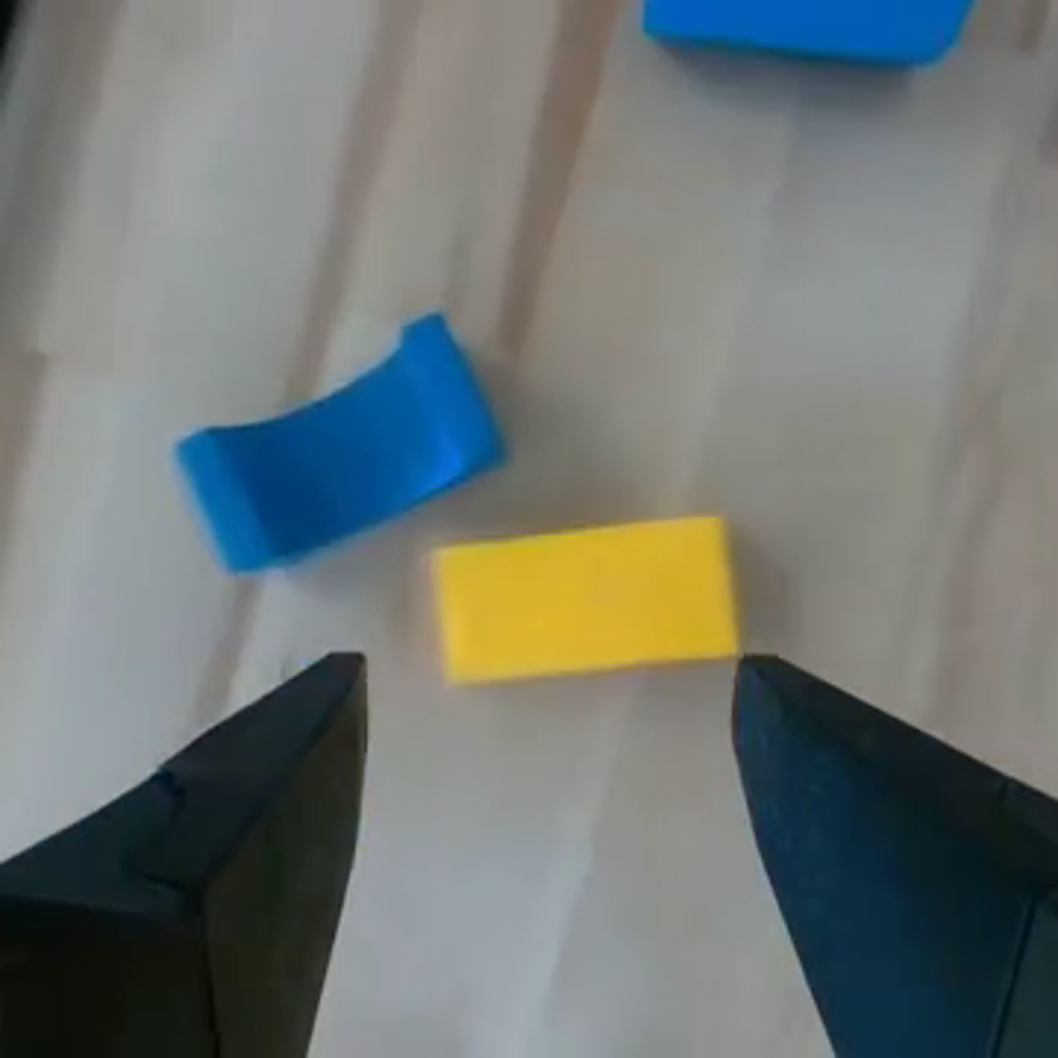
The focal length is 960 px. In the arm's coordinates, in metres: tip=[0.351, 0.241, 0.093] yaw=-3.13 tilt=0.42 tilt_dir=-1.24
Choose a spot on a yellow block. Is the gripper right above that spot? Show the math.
Yellow block: pixel (606, 598)
Going straight down, the gripper lands at: (590, 651)
Error right in the image ~ 0.004 m
Error up in the image ~ 0.011 m
Image right, in the arm's axes = (cos(yaw), sin(yaw)) = (cos(-3.13), sin(-3.13)) = (-1.000, -0.012)
Image up, in the arm's axes = (-sin(yaw), cos(yaw)) = (0.012, -1.000)
Move = error right * image right + error up * image up = 0.004 * (-1.000, -0.012) + 0.011 * (0.012, -1.000) = (-0.004, -0.011) m
New position = tip + move = (0.351, 0.241) + (-0.004, -0.011) = (0.347, 0.230) m
Distance to move = sqrt((-0.004)**2 + (-0.011)**2) = 0.012 m
Lined up (within 0.02 m)? 0.012 < 0.02, so yes
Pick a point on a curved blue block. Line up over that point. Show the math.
Curved blue block: pixel (307, 474)
Going straight down, the gripper lands at: (590, 651)
Error right in the image ~ -0.062 m
Error up in the image ~ 0.038 m
Image right, in the arm's axes = (cos(yaw), sin(yaw)) = (cos(-3.13), sin(-3.13)) = (-1.000, -0.012)
Image up, in the arm's axes = (-sin(yaw), cos(yaw)) = (0.012, -1.000)
Move = error right * image right + error up * image up = -0.062 * (-1.000, -0.012) + 0.038 * (0.012, -1.000) = (0.062, -0.037) m
New position = tip + move = (0.351, 0.241) + (0.062, -0.037) = (0.413, 0.204) m
Distance to move = sqrt(0.062**2 + (-0.037)**2) = 0.072 m
Lined up to begin with (within 0.02 m)? 0.072 >= 0.02, so no
